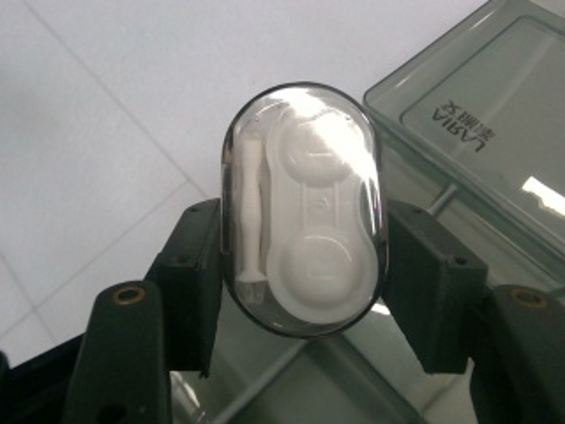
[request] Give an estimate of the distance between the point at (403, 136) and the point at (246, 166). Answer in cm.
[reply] Approximately 12.2 centimeters.
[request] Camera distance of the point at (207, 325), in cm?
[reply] Roughly 7.6 centimeters from the viewpoint.
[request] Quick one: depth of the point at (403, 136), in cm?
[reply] Depth: 18.3 centimeters.
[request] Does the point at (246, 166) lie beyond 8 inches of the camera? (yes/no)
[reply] no
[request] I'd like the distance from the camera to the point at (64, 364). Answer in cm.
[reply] 6.3 centimeters or so.
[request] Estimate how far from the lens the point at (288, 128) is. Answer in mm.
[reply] Estimated at 82 millimeters.
